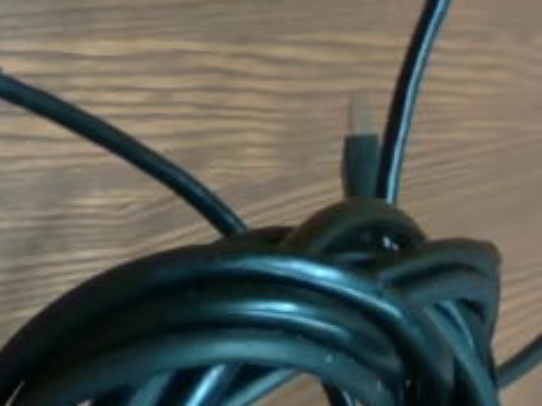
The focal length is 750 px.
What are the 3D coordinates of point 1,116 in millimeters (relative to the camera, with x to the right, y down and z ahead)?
(-109, -36, 293)

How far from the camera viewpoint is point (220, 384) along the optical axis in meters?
0.09

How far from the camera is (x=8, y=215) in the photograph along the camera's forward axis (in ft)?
0.95

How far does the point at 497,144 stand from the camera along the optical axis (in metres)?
0.57

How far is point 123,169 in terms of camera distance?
0.34 meters

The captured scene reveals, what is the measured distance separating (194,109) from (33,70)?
3.49 inches

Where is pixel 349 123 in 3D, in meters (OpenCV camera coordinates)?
(0.041, -0.044, 0.455)

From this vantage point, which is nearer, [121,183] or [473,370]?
[473,370]

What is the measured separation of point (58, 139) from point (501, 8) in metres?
0.39

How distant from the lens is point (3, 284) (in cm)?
28.6

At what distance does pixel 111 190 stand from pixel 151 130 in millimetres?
37

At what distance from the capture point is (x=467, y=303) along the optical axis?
0.13 meters

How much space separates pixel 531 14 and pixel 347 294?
0.57 metres

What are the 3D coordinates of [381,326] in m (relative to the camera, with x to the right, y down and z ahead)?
(0.014, 0.017, 0.105)

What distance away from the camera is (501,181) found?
0.57m

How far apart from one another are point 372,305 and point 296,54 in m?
0.34

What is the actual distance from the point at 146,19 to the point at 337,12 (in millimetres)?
141

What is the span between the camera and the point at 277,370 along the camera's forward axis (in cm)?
9.7

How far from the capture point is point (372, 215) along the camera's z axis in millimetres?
119
